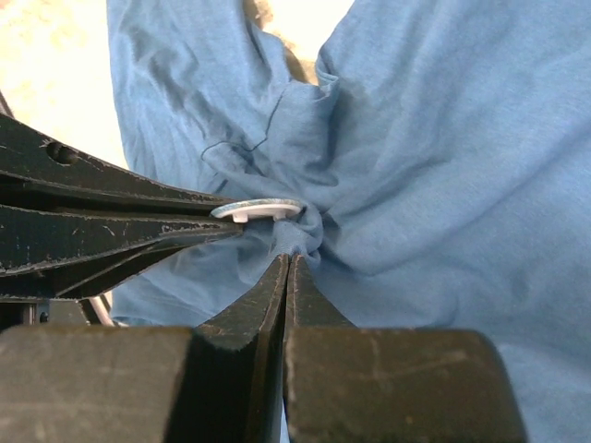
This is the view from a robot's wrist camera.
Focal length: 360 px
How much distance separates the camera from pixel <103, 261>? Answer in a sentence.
The distance between the lens and pixel <103, 261> is 0.147 m.
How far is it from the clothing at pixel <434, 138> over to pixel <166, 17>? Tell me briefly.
Straight-line distance, the clothing at pixel <434, 138> to pixel <166, 17>: 0.195 m.
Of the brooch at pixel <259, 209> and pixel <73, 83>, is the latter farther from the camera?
Yes.
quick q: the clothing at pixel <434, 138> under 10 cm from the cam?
No.
